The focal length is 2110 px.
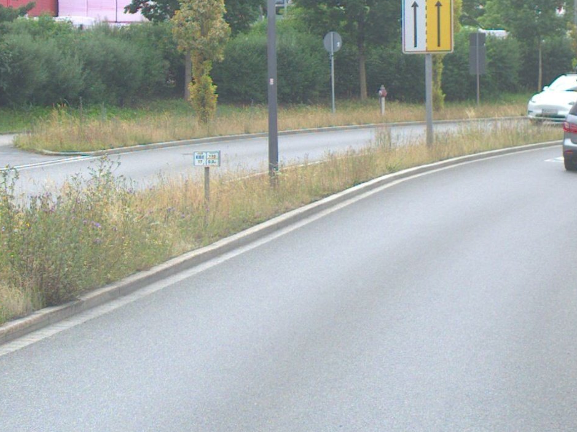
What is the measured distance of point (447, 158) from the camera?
42.0 meters

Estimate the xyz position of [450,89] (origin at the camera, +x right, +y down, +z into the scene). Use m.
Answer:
(5.19, -4.06, 67.91)

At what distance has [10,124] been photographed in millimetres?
56002

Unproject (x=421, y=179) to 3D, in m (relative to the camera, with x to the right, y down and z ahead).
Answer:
(2.32, -0.64, 36.97)

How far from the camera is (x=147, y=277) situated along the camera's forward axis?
1841 centimetres

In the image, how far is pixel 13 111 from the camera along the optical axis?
5882 cm

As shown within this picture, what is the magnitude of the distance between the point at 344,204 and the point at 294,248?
605cm

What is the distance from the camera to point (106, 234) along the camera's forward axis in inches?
710

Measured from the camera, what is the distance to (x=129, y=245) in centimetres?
1852

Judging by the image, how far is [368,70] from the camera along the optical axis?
7995 cm

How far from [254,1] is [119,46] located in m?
5.40

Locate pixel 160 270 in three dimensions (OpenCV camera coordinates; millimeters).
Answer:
(-1161, 488, 19086)

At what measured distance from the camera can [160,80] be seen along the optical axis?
6564 centimetres

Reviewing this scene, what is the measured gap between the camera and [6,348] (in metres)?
13.8
